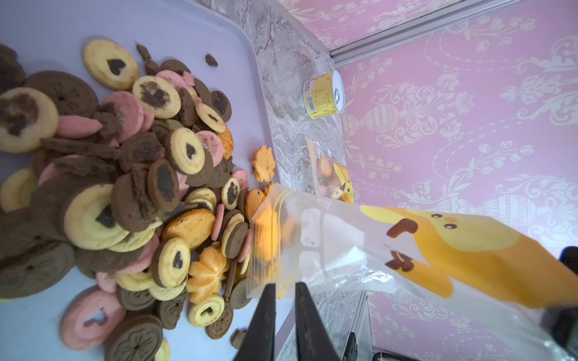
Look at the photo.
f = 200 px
1. Does the end effector need a leftward or rightward shift to align with the tray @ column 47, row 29? Answer in JSON.
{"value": "left"}
2. Distance from the end of the fingers to the yellow can, please. Give it in centimetres. Answer in JSON.
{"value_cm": 35.6}
3. Up-down offset from the TCP line to the tray, per the wrist camera? Give it in centimetres. Answer in JSON. Count down as positive.
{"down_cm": -10.7}
